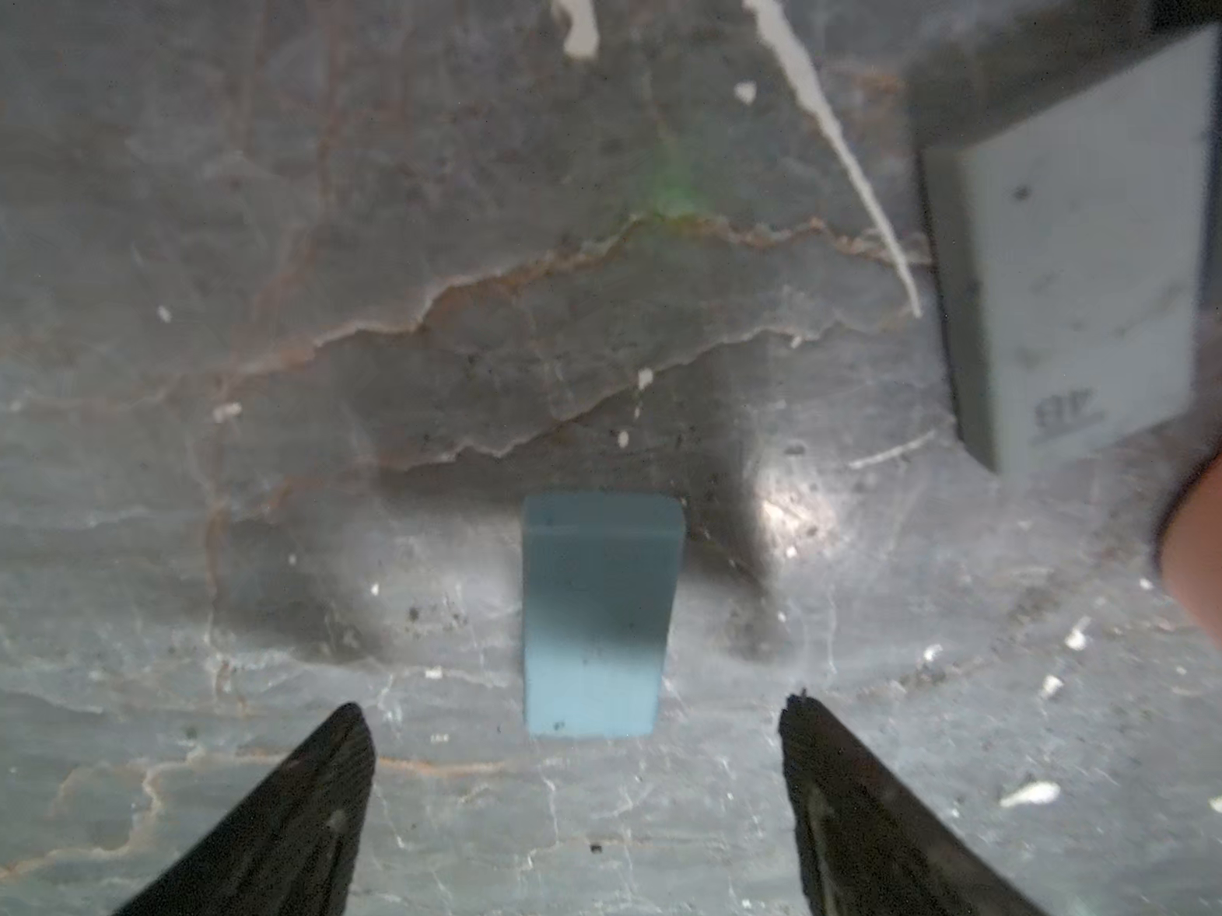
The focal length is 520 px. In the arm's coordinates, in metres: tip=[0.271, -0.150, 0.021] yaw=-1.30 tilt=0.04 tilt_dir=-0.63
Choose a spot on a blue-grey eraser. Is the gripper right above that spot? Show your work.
Blue-grey eraser: pixel (602, 542)
Where the gripper would land: (576, 721)
Gap right in the picture ≈ 0.004 m
Gap up in the picture ≈ 0.039 m
Picture right, in the arm's axes = (cos(yaw), sin(yaw)) = (cos(-1.30), sin(-1.30)) = (0.267, -0.964)
Picture up, in the arm's axes = (-sin(yaw), cos(yaw)) = (0.964, 0.267)
Move = gap right × picture right + gap up × picture up = 0.004 × (0.267, -0.964) + 0.039 × (0.964, 0.267) = (0.039, 0.007) m
Goal = tip + move = (0.271, -0.150) + (0.039, 0.007) = (0.310, -0.143) m
Length of the move = √(0.039² + 0.007²) = 0.040 m
Lined up (within 0.02 m)? 0.040 ≥ 0.02, so no
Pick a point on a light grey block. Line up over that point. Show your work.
Light grey block: pixel (1069, 189)
Where the gripper would land: (576, 721)
Gap right in the picture ≈ 0.056 m
Gap up in the picture ≈ 0.085 m
Picture right, in the arm's axes = (cos(yaw), sin(yaw)) = (cos(-1.30), sin(-1.30)) = (0.267, -0.964)
Picture up, in the arm's axes = (-sin(yaw), cos(yaw)) = (0.964, 0.267)
Move = gap right × picture right + gap up × picture up = 0.056 × (0.267, -0.964) + 0.085 × (0.964, 0.267) = (0.097, -0.031) m
Goal = tip + move = (0.271, -0.150) + (0.097, -0.031) = (0.368, -0.181) m
Length of the move = √(0.097² + (-0.031)²) = 0.102 m
Already lined up (within 0.02 m)? 0.102 ≥ 0.02, so no
